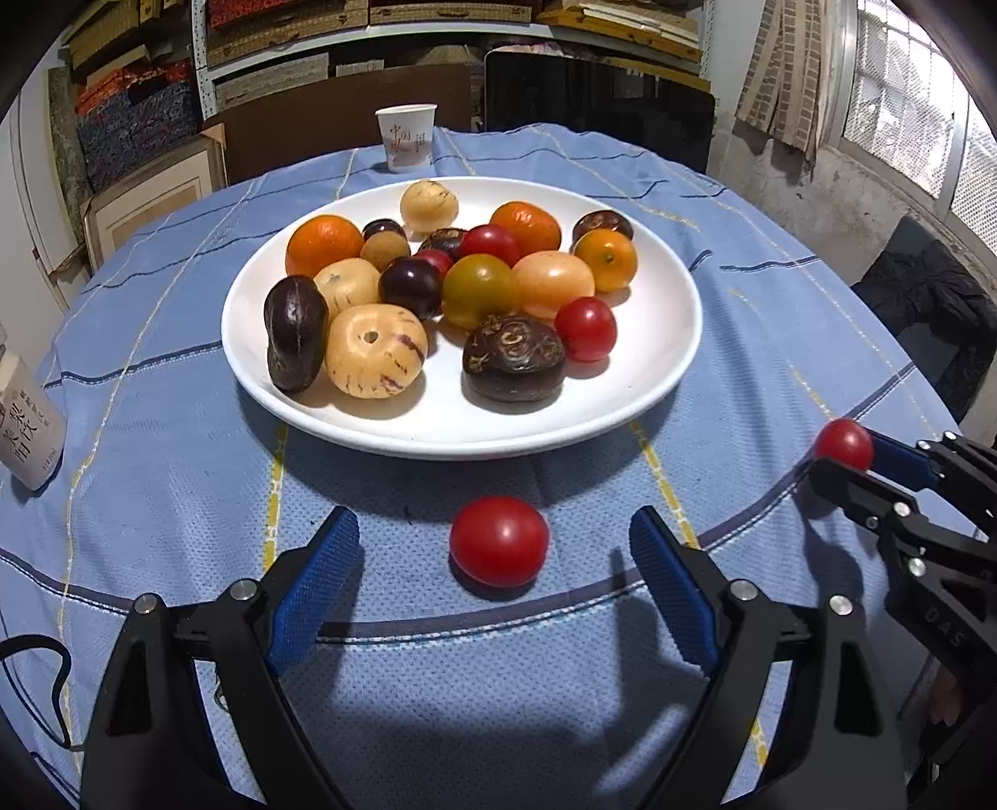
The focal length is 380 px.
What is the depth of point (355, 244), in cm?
18.0
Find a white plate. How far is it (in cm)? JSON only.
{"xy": [648, 399], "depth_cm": 12.5}
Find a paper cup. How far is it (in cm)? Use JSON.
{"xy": [405, 137], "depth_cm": 35.1}
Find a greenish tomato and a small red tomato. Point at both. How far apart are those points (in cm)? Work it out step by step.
Greenish tomato: pixel (478, 291), depth ≈ 16.4 cm
Small red tomato: pixel (586, 328), depth ≈ 15.8 cm
Gap across the image ≈ 4.9 cm
Depth gap = 16.4 − 15.8 = 0.6 cm
Distance = √(gap across the image² + depth gap²) = √(4.9² + 0.6²) = 4.9 cm
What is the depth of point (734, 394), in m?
0.176
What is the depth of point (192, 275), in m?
0.251
